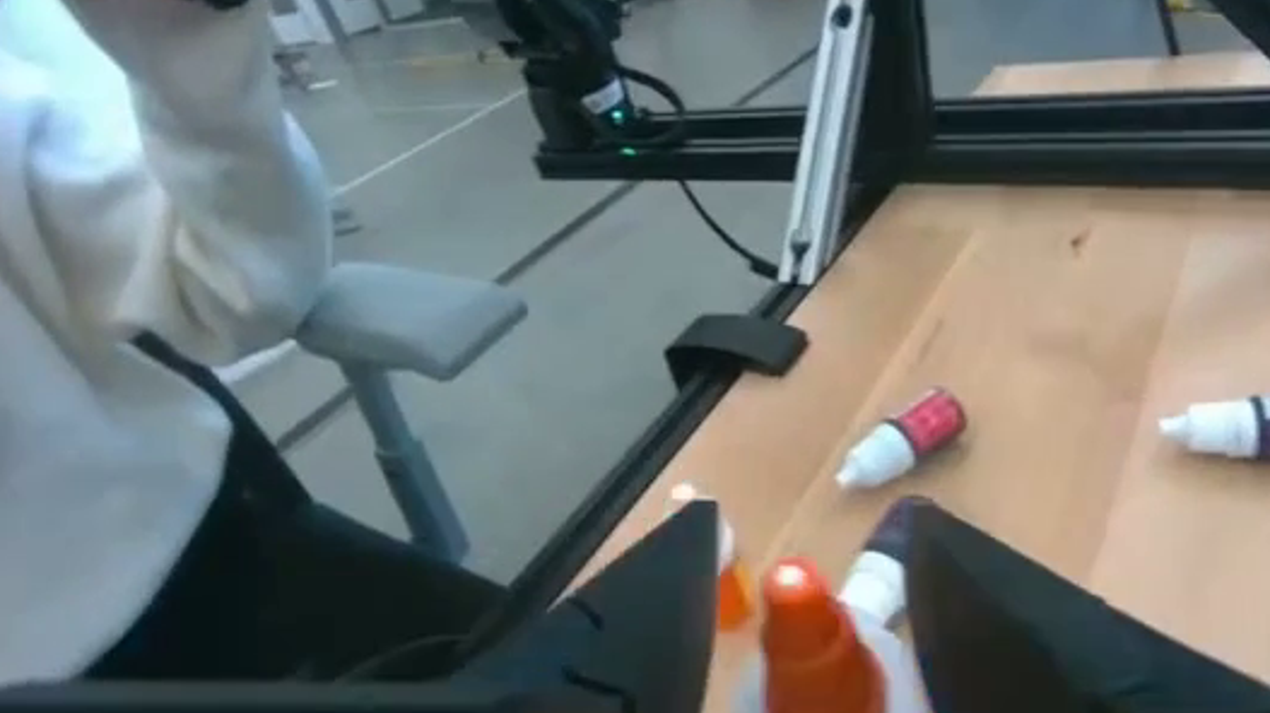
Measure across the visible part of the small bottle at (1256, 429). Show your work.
True span ≈ 1.8 cm
Opposite edges: (1256, 396), (1256, 456)
Apparent span = 456 - 396 = 60 px
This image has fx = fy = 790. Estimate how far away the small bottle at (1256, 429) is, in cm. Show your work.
Depth = focal length · true span / apparent span = 790 · 1.8 / 60 = 23.7 cm
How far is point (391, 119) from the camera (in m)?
3.699
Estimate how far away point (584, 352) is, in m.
1.815
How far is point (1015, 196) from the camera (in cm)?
39.7
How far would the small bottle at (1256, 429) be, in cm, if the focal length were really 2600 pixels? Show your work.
Depth = focal length · true span / apparent span = 2600 · 1.8 / 60 = 78.0 cm
